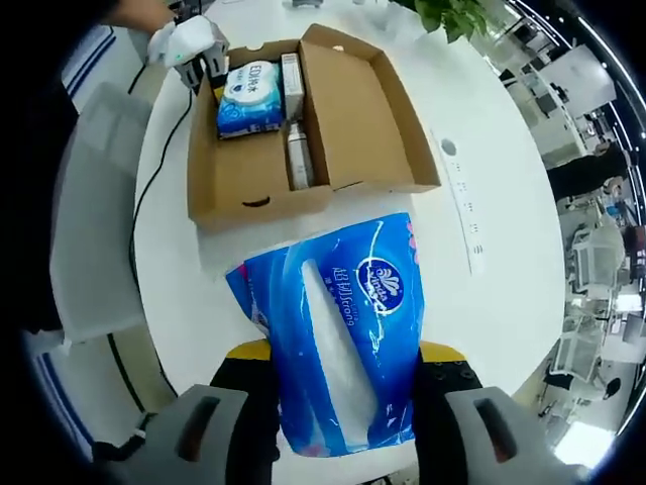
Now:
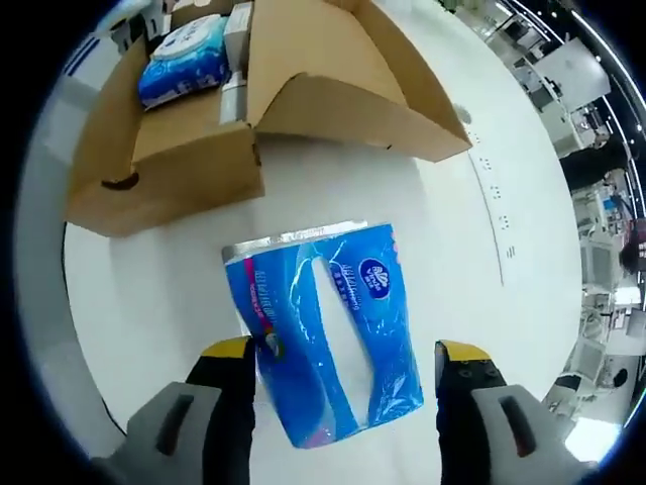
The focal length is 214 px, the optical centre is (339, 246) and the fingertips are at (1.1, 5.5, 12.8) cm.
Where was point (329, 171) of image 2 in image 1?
[352, 197]
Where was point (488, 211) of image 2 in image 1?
[460, 221]
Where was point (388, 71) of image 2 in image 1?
[394, 126]
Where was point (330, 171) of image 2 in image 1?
[352, 197]
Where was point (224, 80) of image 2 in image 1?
[283, 126]
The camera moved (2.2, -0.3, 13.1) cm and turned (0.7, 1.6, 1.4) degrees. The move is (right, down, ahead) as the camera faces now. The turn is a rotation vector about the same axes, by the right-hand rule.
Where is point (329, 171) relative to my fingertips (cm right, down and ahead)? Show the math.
Match in image 1: (352, 197)
Lens distortion: too large to triangulate
Depth ~ 17.2 cm
Right of the camera ~ -0.9 cm
Down from the camera ~ -6.4 cm
Offset = (right, down, depth) - fingertips = (-0.9, -6.4, 17.2) - (1.1, 5.5, 12.8) = (-2.0, -11.9, 4.4) cm
Between the fingers? no
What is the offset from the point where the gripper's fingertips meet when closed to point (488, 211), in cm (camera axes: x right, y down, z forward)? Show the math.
Match in image 1: (460, 221)
Lens distortion: too large to triangulate
Depth ~ 21.9 cm
Right of the camera ~ 18.7 cm
Down from the camera ~ -4.4 cm
Offset = (right, down, depth) - fingertips = (18.7, -4.4, 21.9) - (1.1, 5.5, 12.8) = (17.6, -9.9, 9.1) cm
Between the fingers? no
